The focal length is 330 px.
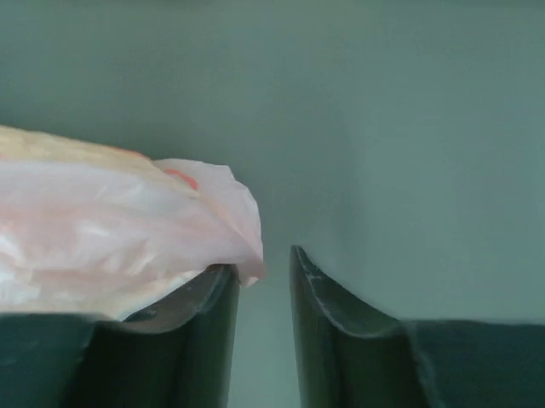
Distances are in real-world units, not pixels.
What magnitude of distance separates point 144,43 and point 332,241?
9.46 inches

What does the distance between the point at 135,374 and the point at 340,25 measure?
33.9cm

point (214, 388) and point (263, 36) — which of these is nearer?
point (214, 388)

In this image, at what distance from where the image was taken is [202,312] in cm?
7.7

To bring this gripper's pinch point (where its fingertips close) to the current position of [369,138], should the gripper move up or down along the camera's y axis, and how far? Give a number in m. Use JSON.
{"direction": "up", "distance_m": 0.080}

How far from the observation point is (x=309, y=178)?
0.940 feet

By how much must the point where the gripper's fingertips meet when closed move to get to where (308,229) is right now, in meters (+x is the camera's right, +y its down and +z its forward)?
(0.034, -0.001, 0.131)

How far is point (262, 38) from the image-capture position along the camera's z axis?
0.30 metres

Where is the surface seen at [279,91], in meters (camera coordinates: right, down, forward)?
(0.006, -0.103, 0.296)

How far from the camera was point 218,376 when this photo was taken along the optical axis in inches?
3.22

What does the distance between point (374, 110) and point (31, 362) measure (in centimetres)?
30.9

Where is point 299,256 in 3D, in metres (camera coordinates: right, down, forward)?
(0.010, 0.019, 0.130)

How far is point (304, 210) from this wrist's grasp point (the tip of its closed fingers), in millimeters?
138

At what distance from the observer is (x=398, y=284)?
10.97 inches

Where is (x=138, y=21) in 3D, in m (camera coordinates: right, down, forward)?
(-0.121, -0.167, 0.297)

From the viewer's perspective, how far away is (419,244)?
284mm

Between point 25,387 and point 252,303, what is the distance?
0.25 meters

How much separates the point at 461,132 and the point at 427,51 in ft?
0.27

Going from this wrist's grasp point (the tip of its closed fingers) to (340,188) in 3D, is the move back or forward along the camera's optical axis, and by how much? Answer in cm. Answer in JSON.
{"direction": "forward", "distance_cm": 13.8}

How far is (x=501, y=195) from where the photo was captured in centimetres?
29.6

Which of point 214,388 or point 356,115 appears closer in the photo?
point 214,388

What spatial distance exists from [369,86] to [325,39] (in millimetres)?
59

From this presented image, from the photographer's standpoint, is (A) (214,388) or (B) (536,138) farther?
(B) (536,138)

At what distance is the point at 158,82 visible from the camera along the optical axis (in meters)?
0.29

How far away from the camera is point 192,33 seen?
0.30m
